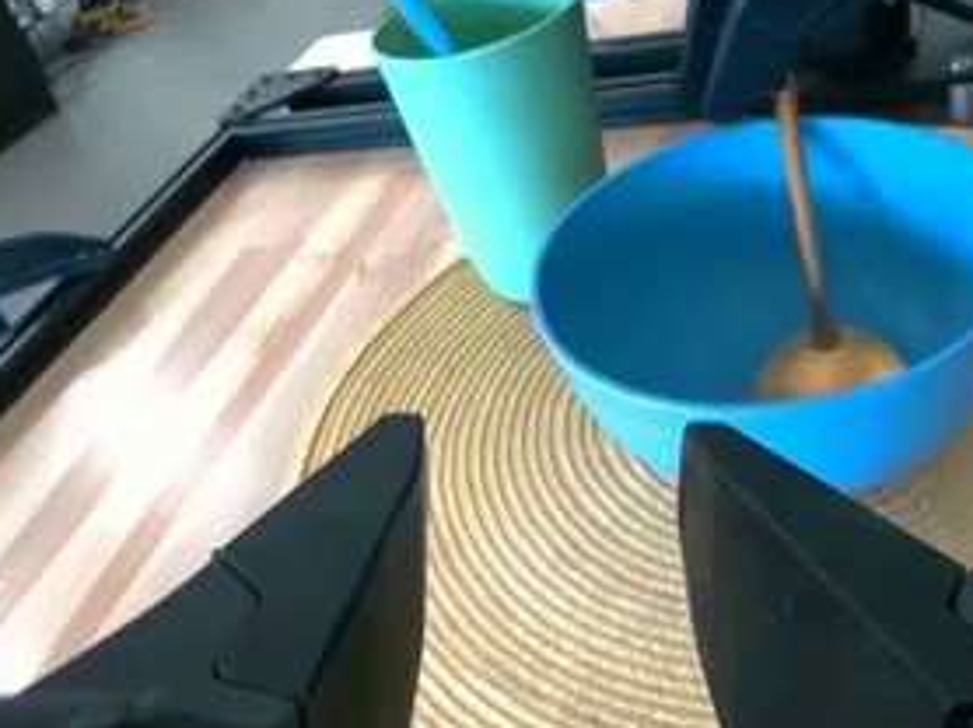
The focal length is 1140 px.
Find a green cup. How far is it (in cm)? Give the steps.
Position in the image: (498, 99)
Opposite edges: (426, 168), (593, 96)
Size in pixels = √((593 − 426)² + (168 − 96)²) = 182 px
True size ≈ 7.1 cm
Distance from the camera = focal length × true size ÷ size in pixels = 1140 × 7.1 ÷ 182 = 44.5 cm
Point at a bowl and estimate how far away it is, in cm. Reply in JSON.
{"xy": [666, 278], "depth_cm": 40.8}
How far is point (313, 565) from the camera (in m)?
0.07
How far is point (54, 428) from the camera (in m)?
0.52
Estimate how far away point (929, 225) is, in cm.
37.4
